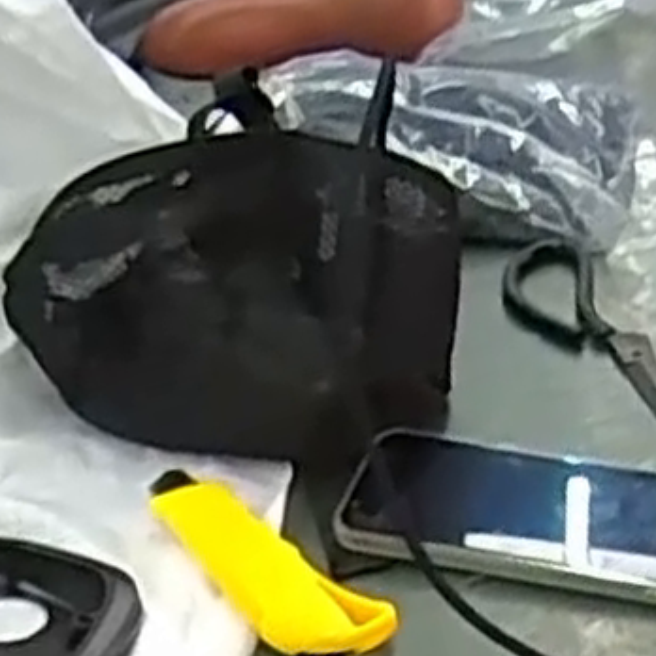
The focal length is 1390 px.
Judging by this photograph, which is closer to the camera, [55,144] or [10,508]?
[10,508]

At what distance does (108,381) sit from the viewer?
25.59 inches

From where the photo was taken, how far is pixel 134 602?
22.05 inches

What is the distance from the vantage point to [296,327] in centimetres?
65.2

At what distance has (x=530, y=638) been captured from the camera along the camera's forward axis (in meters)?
0.553

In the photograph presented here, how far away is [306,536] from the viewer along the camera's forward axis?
24.44 inches

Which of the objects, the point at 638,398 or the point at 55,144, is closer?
the point at 638,398

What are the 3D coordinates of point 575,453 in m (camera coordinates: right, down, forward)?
(0.116, 0.059, 0.646)

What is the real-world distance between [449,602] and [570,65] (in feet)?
1.764

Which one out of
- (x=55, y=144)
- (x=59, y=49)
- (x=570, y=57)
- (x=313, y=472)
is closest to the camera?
(x=313, y=472)

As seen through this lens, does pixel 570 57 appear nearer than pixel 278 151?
No

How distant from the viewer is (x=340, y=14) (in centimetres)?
101.6

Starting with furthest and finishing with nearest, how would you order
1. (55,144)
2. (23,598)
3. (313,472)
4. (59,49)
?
(55,144) → (59,49) → (313,472) → (23,598)

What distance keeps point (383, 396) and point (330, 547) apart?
0.271 ft

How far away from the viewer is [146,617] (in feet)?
1.846

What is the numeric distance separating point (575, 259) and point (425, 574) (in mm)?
266

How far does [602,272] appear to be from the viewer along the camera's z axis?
0.775 metres

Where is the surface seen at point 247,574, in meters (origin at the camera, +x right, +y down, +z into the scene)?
(-0.033, 0.102, 0.576)

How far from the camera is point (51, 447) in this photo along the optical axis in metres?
0.665

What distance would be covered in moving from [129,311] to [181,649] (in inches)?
6.82

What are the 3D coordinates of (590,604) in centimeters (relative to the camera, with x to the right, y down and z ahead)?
(10.8, 11.4, 56.4)

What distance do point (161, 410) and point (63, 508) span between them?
0.203 ft

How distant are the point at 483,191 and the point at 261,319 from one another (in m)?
0.218
